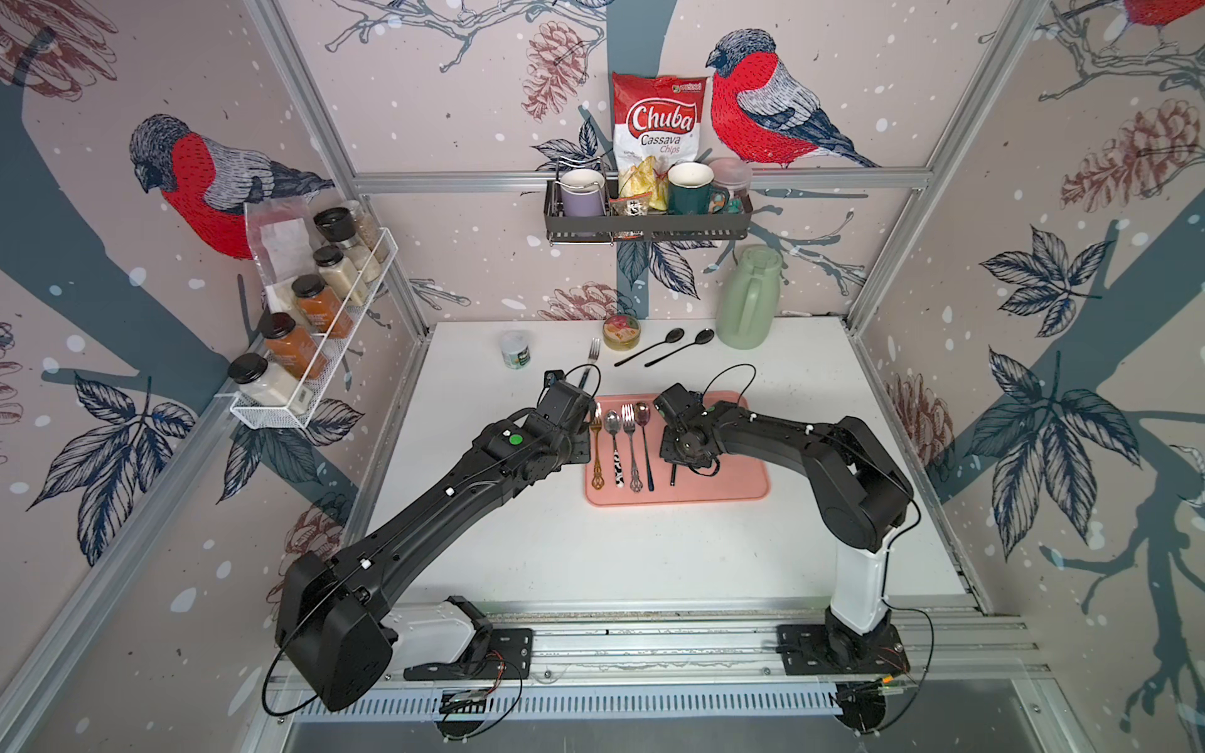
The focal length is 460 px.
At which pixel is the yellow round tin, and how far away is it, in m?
(621, 332), 1.170 m
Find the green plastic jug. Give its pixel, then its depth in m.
(745, 313), 1.031 m
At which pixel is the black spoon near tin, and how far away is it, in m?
(676, 334), 1.203 m
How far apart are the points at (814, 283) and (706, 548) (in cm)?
76.0
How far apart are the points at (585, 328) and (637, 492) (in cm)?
49.1
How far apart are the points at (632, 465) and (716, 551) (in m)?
0.234
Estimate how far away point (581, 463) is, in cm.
71.3
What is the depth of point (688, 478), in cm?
92.6
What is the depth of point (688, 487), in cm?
92.5
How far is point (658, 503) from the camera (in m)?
0.904
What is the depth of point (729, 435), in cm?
67.0
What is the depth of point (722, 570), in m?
0.838
